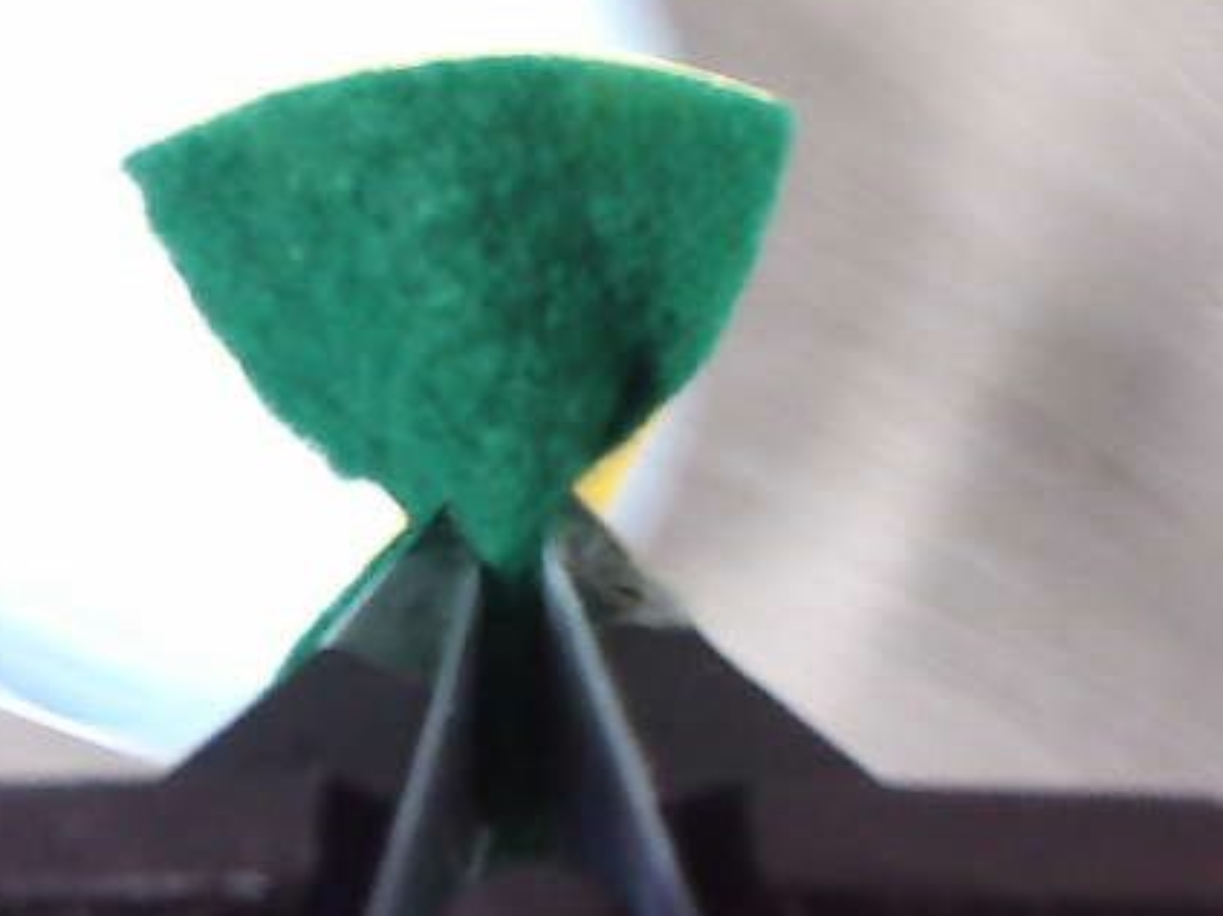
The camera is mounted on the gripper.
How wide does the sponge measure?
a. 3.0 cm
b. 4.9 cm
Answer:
b
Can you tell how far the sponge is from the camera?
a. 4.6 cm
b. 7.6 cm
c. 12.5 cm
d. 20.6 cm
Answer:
c
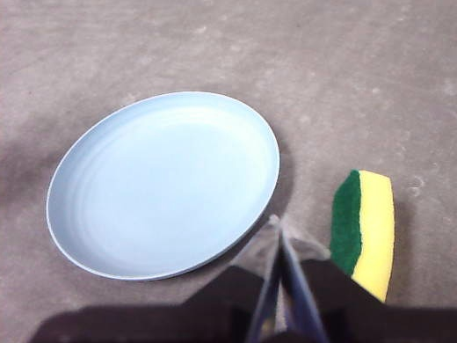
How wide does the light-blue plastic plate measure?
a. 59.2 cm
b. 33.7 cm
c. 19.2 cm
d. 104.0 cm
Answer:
c
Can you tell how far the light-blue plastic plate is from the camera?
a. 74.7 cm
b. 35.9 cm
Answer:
b
